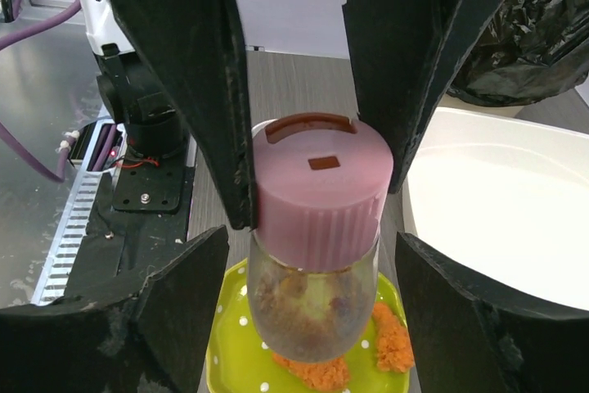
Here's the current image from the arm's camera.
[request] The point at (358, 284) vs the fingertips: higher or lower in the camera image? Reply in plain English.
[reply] The point at (358, 284) is lower in the camera image.
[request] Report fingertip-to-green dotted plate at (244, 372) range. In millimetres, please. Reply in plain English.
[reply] Around 219 mm to the green dotted plate at (244, 372).
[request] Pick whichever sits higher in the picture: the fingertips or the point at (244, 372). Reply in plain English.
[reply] In the picture, the fingertips appear higher than the point at (244, 372).
